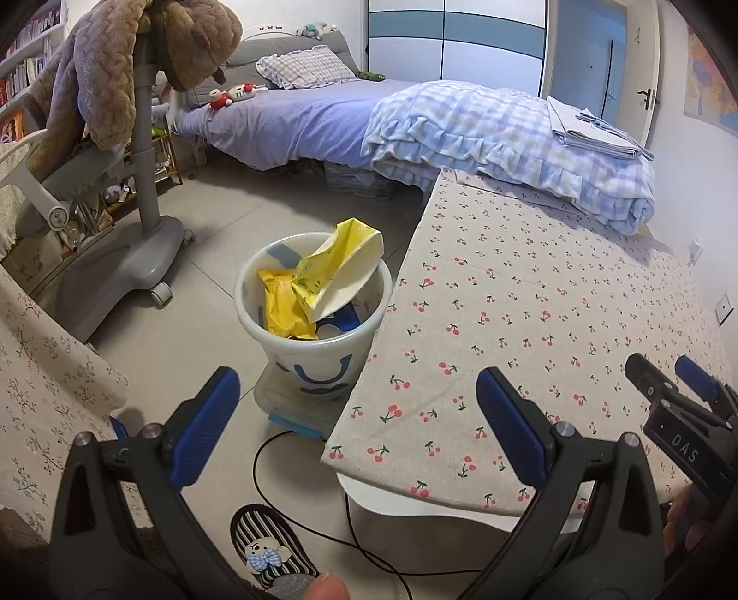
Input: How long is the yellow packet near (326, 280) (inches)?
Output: 4.9
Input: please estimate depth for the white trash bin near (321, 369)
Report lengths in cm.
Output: 31.2
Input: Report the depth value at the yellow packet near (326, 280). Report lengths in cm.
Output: 34.0
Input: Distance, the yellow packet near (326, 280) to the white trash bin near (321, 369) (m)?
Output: 0.106
